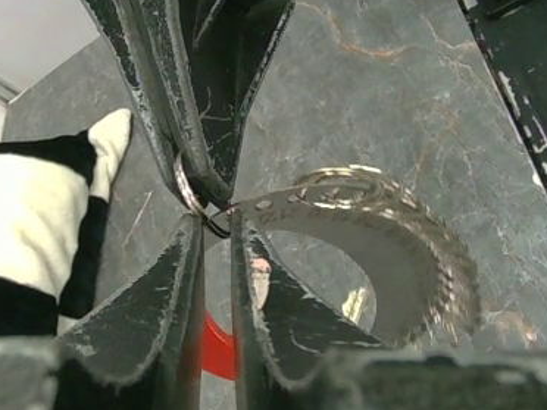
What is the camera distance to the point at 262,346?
76mm

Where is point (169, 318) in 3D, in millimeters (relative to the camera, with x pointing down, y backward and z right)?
(15, -88, -14)

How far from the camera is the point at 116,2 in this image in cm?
14.6

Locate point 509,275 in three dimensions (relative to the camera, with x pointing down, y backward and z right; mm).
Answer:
(46, -443, 156)

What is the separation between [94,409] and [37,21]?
102.7 centimetres

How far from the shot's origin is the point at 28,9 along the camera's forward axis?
0.933 m

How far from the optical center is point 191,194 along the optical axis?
0.149 metres

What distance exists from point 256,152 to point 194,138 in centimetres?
48.9

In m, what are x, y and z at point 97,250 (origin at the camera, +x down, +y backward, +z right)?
(0.050, -0.703, -0.197)

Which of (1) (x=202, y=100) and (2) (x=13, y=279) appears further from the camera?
(2) (x=13, y=279)

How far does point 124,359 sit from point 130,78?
0.302 ft

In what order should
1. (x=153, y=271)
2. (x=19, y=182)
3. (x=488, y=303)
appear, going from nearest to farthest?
1. (x=153, y=271)
2. (x=488, y=303)
3. (x=19, y=182)

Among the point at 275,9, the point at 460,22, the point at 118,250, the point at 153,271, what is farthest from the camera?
the point at 118,250

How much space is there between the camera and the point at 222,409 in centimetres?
53.0

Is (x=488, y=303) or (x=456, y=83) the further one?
(x=456, y=83)

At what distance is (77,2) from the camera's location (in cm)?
93.7

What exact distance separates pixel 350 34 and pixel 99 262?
363 millimetres

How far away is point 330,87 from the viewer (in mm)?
611

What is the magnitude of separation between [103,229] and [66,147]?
103 mm

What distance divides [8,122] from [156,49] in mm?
953

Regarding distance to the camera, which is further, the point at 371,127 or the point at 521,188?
the point at 371,127

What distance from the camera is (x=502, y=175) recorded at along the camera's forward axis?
0.473 metres

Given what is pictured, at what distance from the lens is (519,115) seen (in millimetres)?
486
